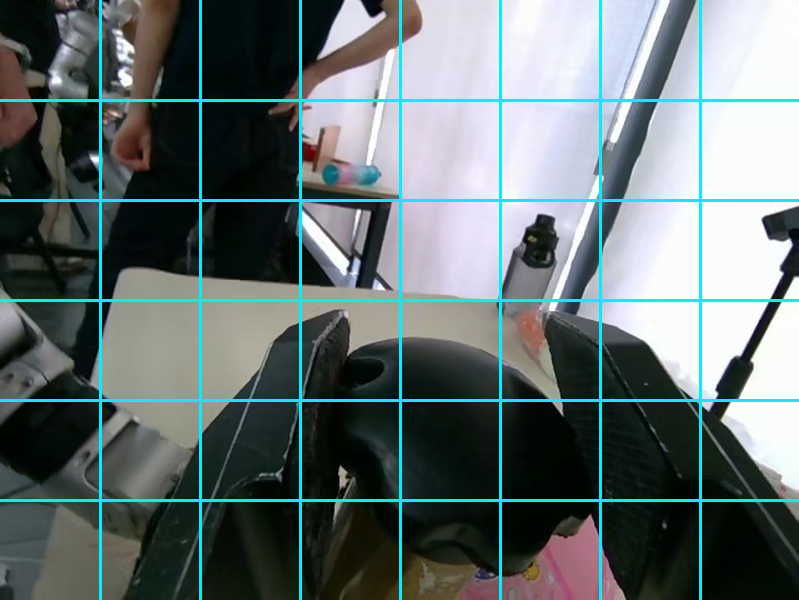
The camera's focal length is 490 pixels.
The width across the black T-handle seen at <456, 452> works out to 43 mm.
